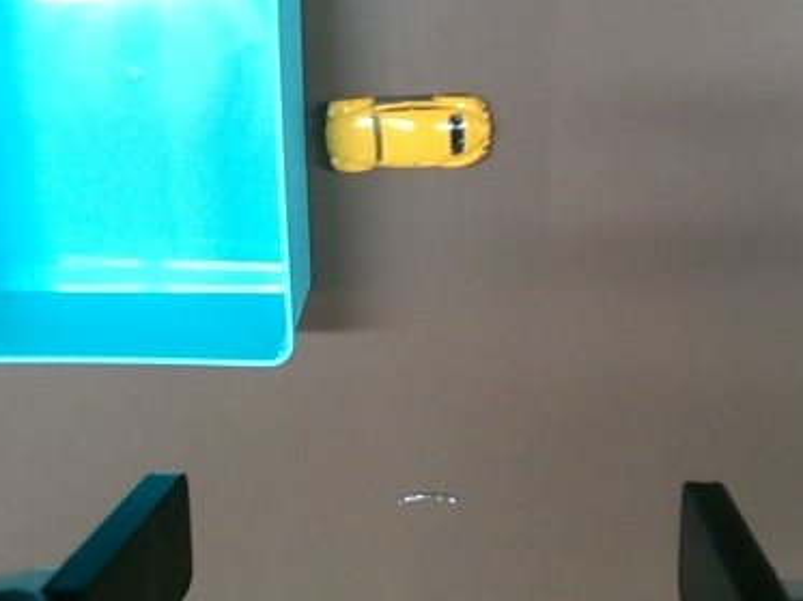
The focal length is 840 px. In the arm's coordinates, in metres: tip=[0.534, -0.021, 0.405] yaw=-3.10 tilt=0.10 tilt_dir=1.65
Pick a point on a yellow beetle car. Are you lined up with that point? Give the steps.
Yellow beetle car: at (442, 130)
Where the gripper would land: (471, 192)
Gap right in the picture ≈ -0.017 m
Gap up in the picture ≈ 0.046 m
Picture right, in the arm's axes = (cos(yaw), sin(yaw)) = (cos(-3.10), sin(-3.10)) = (-0.999, -0.042)
Picture up, in the arm's axes = (-sin(yaw), cos(yaw)) = (0.042, -0.999)
Move = gap right · picture right + gap up · picture up = -0.017 · (-0.999, -0.042) + 0.046 · (0.042, -0.999) = (0.019, -0.045) m
New position = tip + move = (0.534, -0.021) + (0.019, -0.045) = (0.553, -0.066) m
Length of the move = √(0.019² + (-0.045)²) = 0.049 m
Lined up (within 0.02 m)? 0.049 ≥ 0.02, so no
